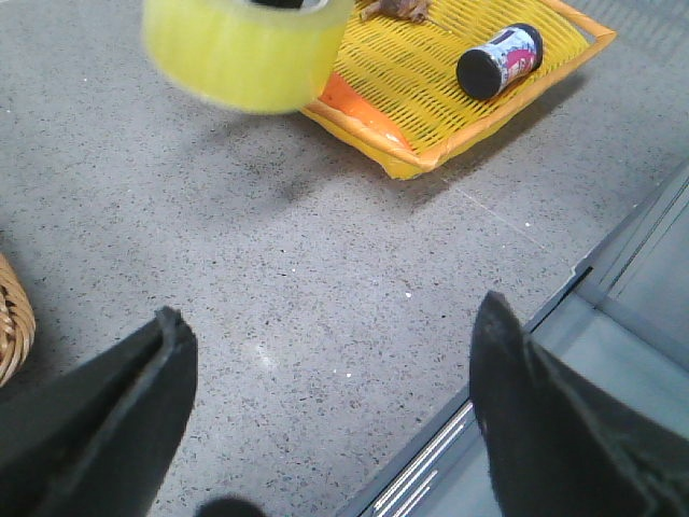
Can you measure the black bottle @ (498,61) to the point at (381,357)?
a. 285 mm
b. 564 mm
a

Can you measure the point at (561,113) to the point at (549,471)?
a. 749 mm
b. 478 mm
b

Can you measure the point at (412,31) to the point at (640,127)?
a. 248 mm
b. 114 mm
a

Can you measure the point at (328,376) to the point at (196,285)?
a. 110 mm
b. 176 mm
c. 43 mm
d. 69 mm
a

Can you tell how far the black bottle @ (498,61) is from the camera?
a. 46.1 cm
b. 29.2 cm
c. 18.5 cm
a

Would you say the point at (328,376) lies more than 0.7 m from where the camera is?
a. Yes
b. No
b

